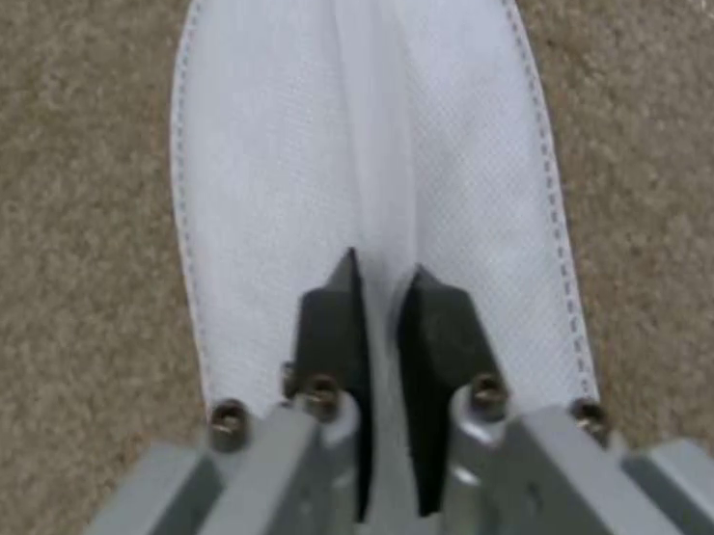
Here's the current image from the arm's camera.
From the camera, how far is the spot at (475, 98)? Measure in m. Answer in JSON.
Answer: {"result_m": 0.142}
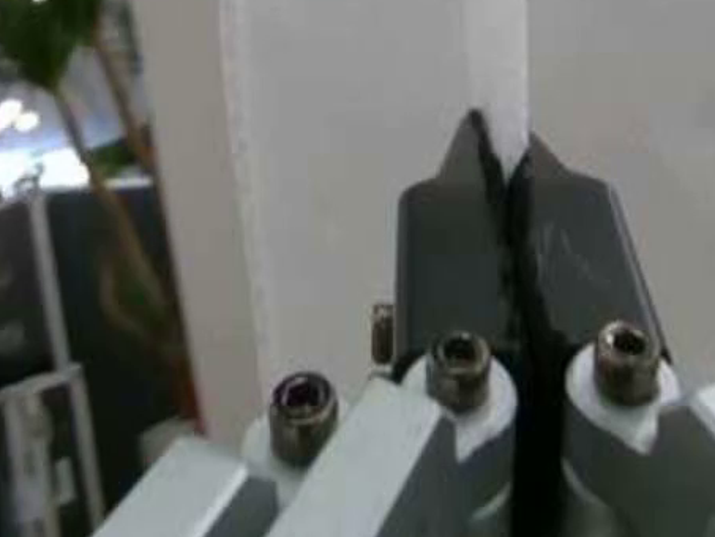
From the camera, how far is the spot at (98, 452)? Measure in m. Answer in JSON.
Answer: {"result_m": 2.816}
